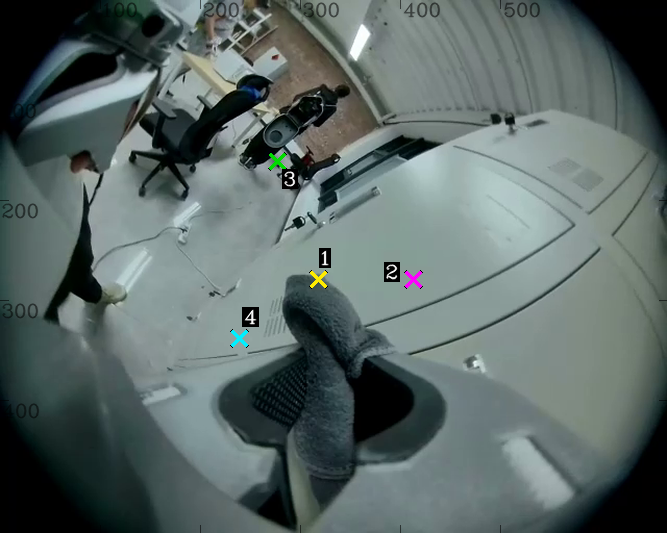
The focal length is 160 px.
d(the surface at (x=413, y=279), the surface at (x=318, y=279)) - 9 centimeters.
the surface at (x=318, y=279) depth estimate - 10 centimeters.
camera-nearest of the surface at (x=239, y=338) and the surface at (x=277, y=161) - The surface at (x=239, y=338).
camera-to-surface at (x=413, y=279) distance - 13 centimeters.
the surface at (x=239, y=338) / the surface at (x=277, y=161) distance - 385 centimeters.
